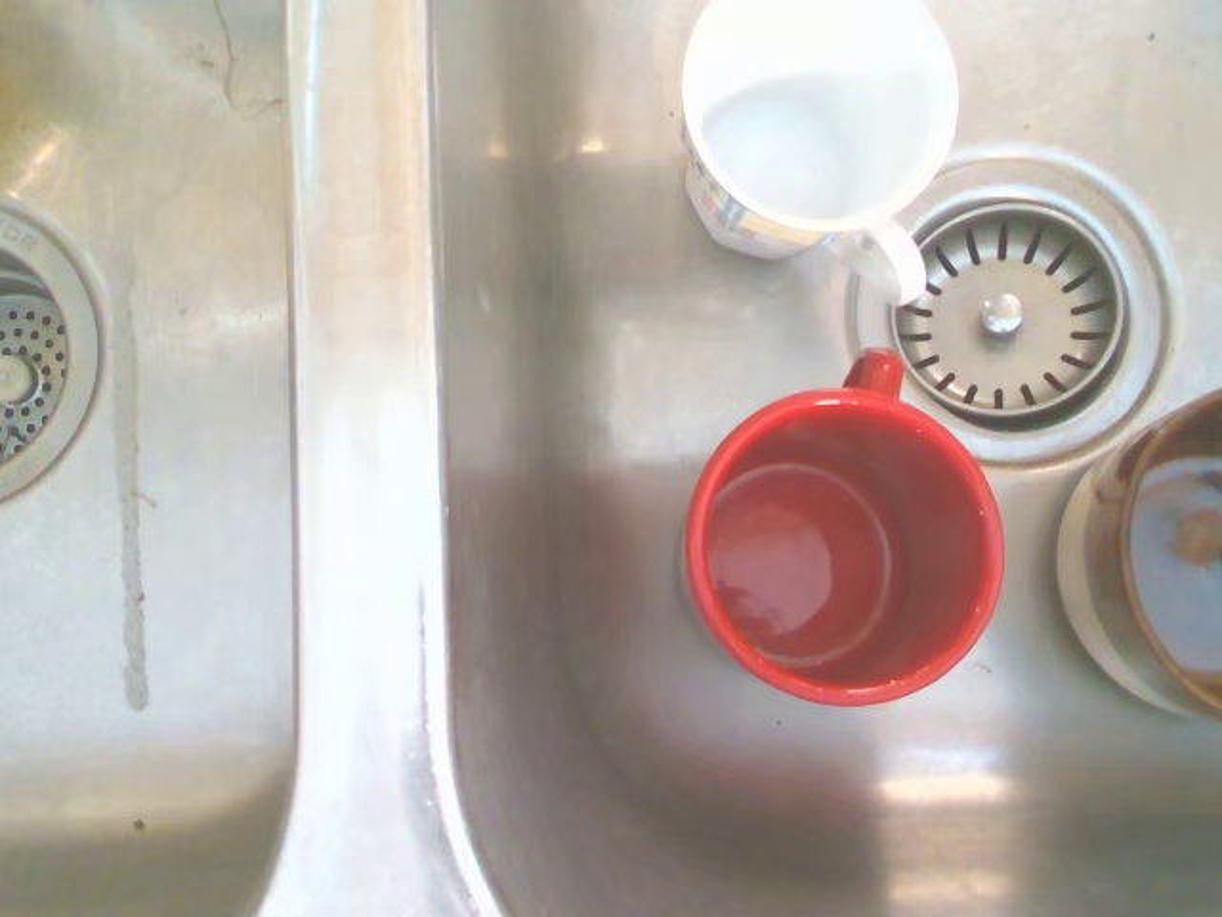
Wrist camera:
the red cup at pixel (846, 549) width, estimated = 91 millimetres
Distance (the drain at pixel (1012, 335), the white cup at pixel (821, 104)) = 110 millimetres
